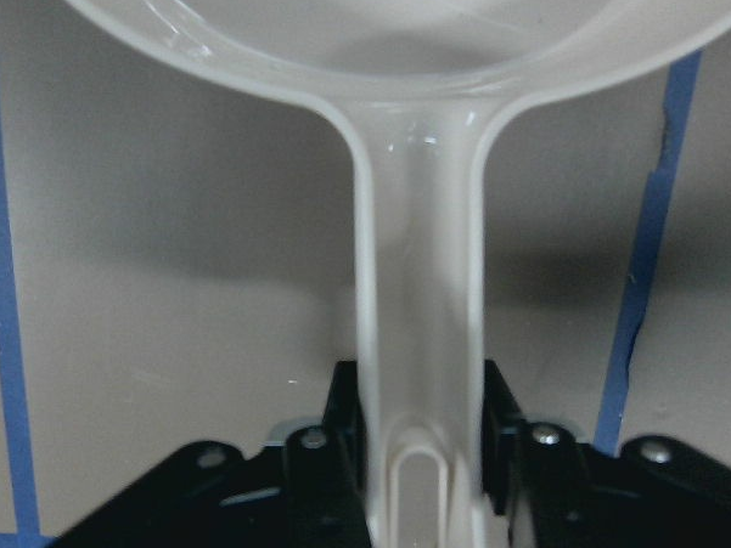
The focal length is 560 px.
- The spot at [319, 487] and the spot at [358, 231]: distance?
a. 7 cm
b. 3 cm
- a
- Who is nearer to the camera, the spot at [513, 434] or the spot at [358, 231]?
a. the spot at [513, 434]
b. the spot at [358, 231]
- a
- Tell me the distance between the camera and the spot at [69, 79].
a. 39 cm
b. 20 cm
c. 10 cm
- b
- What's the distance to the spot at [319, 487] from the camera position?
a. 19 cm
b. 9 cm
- b
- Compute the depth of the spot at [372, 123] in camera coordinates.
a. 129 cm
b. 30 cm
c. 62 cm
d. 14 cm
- d
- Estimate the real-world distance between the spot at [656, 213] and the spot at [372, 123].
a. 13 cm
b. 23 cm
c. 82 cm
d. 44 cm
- a
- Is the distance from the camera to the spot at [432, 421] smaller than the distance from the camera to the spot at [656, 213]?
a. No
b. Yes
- b
